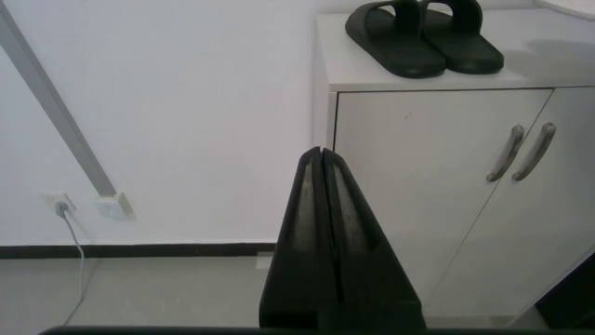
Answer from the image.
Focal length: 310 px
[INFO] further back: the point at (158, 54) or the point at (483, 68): the point at (158, 54)
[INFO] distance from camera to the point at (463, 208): 488 mm
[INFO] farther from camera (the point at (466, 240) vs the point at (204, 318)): the point at (204, 318)
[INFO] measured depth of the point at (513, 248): 571 mm
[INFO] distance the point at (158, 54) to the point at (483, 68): 566 mm
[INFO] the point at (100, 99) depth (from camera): 663 mm
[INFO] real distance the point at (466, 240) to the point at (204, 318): 761 mm
